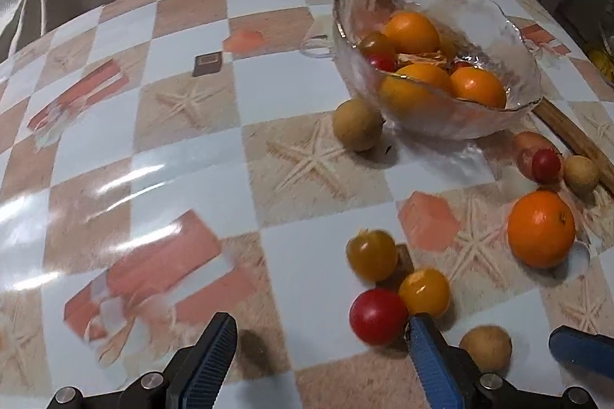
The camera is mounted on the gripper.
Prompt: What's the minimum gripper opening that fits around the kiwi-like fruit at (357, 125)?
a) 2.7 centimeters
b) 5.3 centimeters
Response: a

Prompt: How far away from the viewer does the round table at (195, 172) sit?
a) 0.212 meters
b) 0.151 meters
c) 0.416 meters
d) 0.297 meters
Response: b

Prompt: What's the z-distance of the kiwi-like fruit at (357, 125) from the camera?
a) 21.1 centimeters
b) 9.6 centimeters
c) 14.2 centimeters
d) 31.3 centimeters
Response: c

